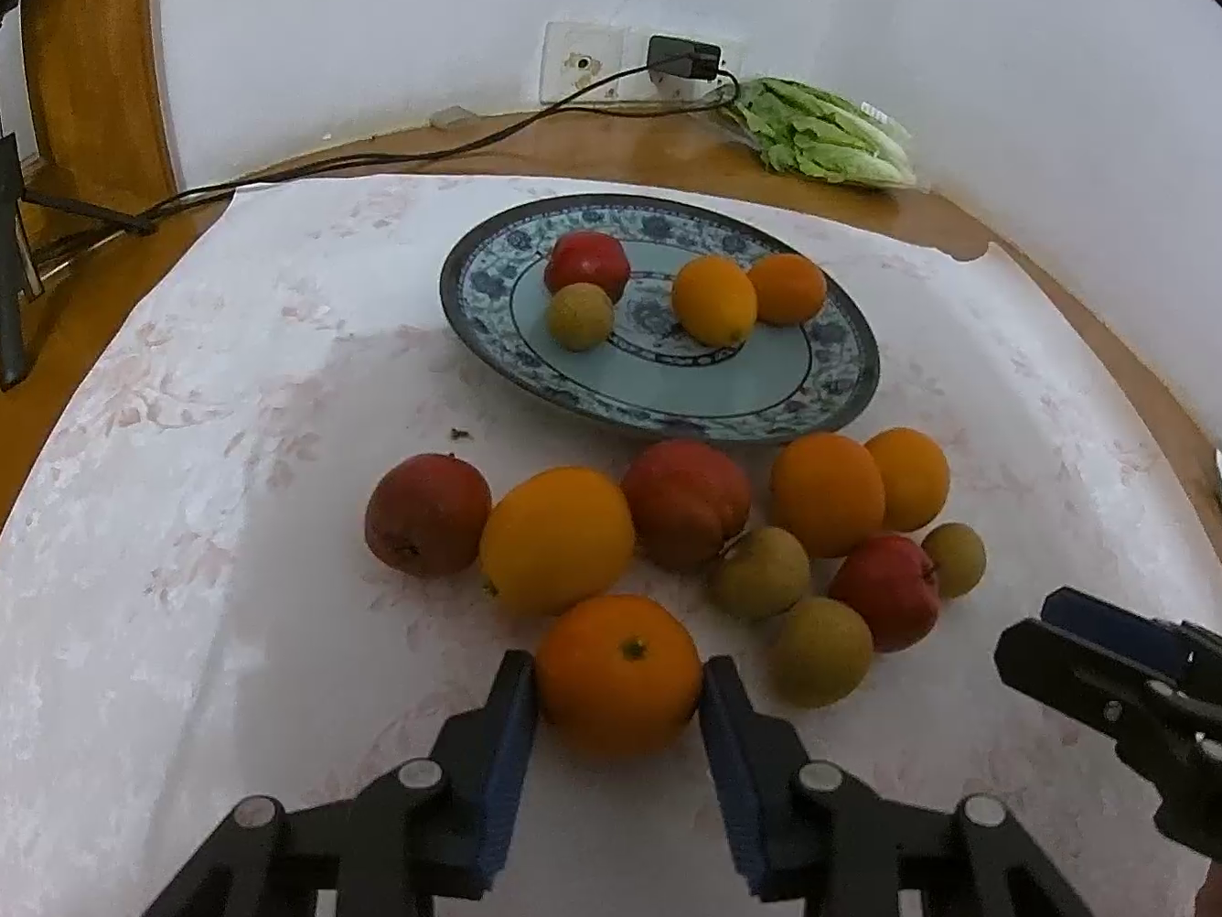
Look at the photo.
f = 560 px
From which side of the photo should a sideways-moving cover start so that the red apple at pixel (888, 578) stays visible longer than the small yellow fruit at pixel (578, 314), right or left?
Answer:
left
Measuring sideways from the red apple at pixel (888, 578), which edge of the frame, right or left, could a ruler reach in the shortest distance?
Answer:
right
